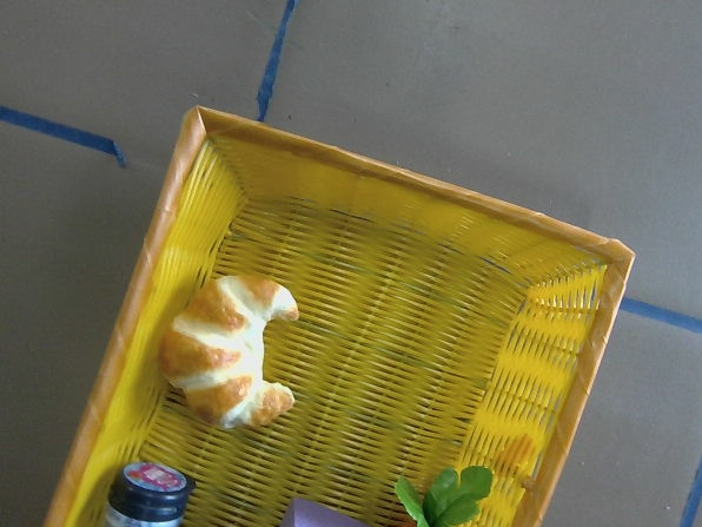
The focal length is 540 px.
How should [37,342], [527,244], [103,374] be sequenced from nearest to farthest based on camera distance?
[103,374]
[527,244]
[37,342]

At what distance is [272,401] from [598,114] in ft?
1.016

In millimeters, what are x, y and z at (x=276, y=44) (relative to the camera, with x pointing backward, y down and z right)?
(-383, -154, -52)

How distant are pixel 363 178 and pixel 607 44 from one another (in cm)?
22.3

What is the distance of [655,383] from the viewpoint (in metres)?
0.406

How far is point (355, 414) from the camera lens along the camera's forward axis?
385mm

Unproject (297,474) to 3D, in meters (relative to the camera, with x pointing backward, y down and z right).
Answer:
(-0.386, 0.149, -0.038)

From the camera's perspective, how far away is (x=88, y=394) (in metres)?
0.380

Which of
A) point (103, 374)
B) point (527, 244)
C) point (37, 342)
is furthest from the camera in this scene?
point (37, 342)

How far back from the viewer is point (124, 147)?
37.8 centimetres

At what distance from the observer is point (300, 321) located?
379 millimetres

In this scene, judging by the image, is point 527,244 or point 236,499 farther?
point 236,499

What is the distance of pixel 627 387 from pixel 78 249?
408 mm

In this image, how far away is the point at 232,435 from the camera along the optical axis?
37.9cm

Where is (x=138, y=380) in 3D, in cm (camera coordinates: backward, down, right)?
(-33.9, 7.2, -13.2)

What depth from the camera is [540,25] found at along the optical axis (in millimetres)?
394

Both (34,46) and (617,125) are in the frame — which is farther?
(617,125)

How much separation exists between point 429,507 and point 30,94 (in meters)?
0.390

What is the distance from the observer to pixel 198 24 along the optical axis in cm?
37.9

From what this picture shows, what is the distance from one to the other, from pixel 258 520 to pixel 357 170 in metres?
0.251

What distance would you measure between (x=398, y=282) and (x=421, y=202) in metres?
0.068

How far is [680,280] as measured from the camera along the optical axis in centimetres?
40.5

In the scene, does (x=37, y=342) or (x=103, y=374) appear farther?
(x=37, y=342)
